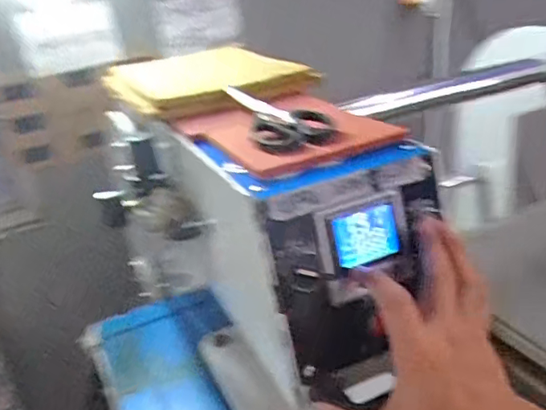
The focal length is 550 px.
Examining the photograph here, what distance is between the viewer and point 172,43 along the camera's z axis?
3.384 feet

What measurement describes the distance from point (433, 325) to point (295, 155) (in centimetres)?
16.3

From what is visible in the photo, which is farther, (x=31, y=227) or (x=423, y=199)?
(x=31, y=227)

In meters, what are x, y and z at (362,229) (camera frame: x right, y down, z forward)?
(0.068, 0.019, 0.416)

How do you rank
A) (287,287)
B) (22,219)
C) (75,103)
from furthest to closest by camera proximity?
(22,219), (75,103), (287,287)

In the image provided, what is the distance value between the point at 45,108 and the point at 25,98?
39 millimetres

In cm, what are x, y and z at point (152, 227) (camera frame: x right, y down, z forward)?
(-12.6, 2.3, 57.2)

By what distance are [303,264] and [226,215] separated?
13.0cm

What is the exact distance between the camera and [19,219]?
105.0cm

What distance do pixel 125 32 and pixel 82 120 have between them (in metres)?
0.188

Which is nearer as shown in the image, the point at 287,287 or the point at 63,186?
the point at 287,287

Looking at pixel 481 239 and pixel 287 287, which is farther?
pixel 481 239

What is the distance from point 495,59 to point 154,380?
0.746 meters

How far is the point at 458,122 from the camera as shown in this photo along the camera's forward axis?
100.9cm

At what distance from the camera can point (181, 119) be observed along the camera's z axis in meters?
0.595

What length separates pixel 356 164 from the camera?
1.407 feet

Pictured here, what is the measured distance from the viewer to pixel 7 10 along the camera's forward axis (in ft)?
2.936

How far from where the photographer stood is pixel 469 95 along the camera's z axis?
35.11 inches

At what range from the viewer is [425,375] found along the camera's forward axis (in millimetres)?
353

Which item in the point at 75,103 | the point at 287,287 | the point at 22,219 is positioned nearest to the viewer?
the point at 287,287

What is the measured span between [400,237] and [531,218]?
796 mm

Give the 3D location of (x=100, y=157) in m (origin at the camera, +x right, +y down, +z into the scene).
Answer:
(-0.315, -0.086, 1.002)

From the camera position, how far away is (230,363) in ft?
2.031
